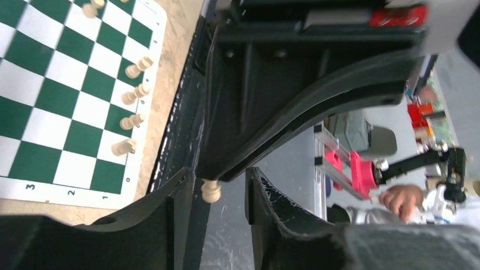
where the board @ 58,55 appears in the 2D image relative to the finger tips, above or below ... above
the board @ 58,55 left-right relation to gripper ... left
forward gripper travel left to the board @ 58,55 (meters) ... 0.180
